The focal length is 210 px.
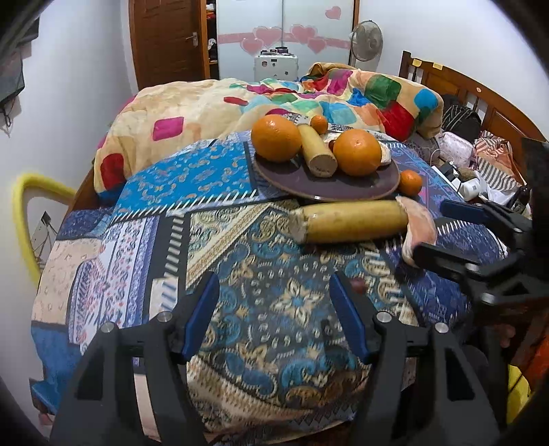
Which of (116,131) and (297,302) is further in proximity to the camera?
(116,131)

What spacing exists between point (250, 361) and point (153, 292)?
10.0cm

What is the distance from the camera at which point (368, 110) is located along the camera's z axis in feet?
1.905

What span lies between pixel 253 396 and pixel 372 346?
90 millimetres

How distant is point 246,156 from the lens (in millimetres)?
300

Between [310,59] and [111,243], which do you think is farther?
[310,59]

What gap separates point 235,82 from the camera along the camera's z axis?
2.679ft

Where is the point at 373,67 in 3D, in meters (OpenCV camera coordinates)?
(0.942, -1.473, 1.456)

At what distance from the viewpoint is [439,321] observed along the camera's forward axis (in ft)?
0.398

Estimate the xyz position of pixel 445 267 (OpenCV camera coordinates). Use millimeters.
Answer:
(108, 29, 99)

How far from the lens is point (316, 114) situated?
0.551 m

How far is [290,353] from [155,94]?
0.794 m

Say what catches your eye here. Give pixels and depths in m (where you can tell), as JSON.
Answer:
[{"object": "dark plate", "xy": [343, 187], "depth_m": 0.236}, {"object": "wooden headboard", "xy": [480, 99]}, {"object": "colourful blanket", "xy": [212, 110], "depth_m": 0.513}, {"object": "pink pomelo segment", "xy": [420, 226], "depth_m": 0.163}, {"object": "small orange", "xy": [410, 182], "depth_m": 0.225}]

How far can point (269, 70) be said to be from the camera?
1.390m

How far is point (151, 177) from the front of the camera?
0.273 meters

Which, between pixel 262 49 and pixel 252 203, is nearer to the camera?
pixel 252 203

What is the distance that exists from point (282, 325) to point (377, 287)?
8.2cm

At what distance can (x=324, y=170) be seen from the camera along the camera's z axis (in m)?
0.244
